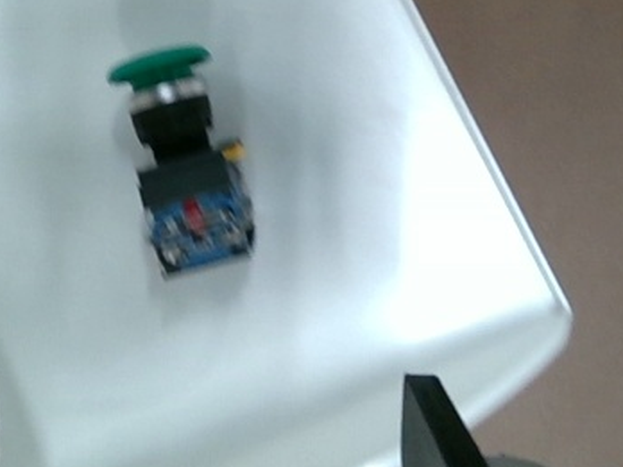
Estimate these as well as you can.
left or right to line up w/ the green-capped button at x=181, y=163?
Relative to my fingers, the green-capped button at x=181, y=163 is on my left.

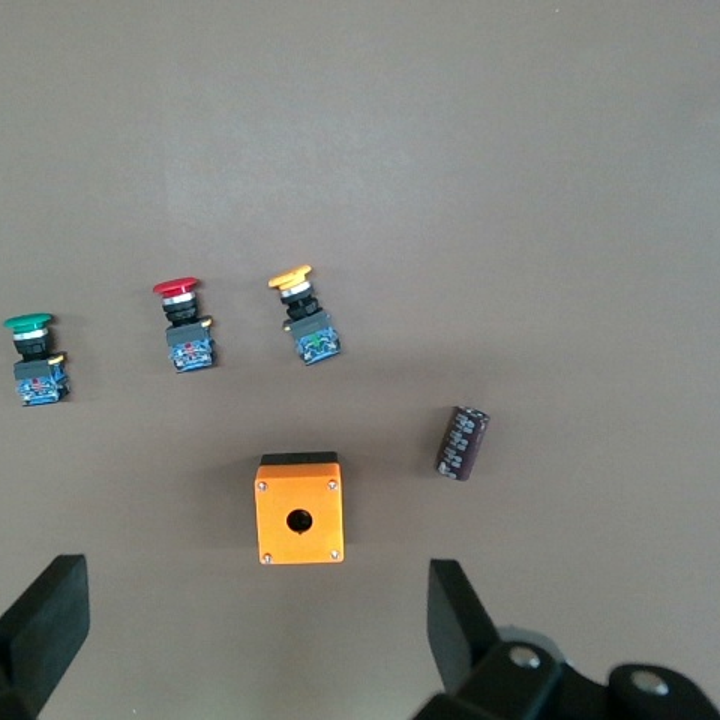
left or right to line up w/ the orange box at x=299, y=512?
Relative to my fingers, the orange box at x=299, y=512 is on my right.

